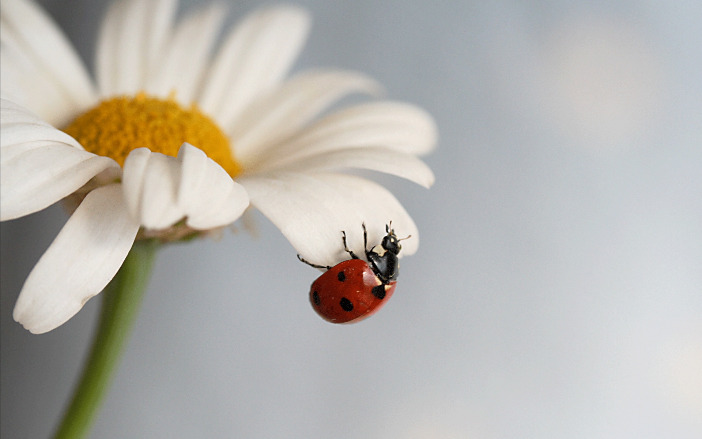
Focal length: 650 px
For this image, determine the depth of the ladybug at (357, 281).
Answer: 1.7 inches
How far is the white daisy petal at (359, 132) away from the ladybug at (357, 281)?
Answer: 0.6 inches
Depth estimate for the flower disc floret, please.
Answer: 1.9 inches
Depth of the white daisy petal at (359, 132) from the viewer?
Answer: 2.1 inches
